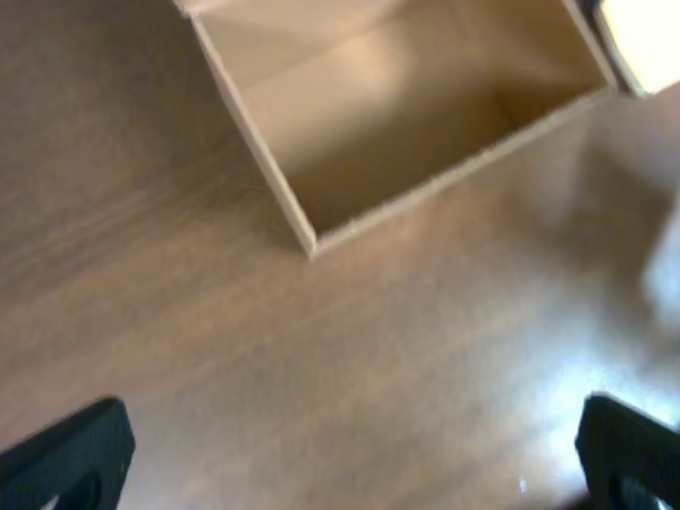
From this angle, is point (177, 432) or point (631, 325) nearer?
point (177, 432)

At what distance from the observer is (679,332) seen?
0.350 m

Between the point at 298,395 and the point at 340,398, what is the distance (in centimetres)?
3.0

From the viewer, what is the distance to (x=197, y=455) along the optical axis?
0.318m

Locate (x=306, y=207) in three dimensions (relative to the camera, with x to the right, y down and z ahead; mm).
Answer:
(-24, -34, 334)

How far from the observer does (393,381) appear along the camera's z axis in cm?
33.1

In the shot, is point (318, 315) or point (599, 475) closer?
point (599, 475)

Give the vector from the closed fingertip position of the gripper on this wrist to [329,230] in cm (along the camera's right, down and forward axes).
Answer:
(-1.1, -5.2, 23.9)

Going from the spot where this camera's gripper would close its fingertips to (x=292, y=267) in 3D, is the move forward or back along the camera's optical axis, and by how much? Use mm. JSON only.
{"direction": "forward", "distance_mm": 235}

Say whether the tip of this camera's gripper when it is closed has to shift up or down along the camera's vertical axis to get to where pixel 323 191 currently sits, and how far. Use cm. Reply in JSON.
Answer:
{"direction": "up", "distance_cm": 7.9}

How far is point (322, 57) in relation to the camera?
1.117 ft

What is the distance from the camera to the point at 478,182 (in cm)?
34.4

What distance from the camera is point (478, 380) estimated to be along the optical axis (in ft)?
1.101

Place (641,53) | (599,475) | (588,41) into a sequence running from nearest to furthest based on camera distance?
(599,475) → (588,41) → (641,53)

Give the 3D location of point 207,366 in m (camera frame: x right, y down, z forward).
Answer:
(-0.091, 0.077, 0.322)

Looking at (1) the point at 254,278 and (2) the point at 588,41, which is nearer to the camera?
(2) the point at 588,41

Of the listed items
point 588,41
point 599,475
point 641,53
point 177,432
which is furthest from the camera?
point 641,53

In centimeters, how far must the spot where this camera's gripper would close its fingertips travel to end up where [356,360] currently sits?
23.8

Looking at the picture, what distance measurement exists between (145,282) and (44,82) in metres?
0.154

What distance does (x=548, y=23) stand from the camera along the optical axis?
272 mm

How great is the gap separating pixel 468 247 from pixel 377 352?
103mm

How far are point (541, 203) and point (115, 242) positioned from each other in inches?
12.28

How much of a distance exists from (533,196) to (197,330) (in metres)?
0.267

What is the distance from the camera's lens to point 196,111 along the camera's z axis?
1.086ft

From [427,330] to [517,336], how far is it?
0.230 feet

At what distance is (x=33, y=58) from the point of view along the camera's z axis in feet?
1.064

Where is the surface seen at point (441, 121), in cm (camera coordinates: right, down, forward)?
(7.7, -10.1, 34.4)
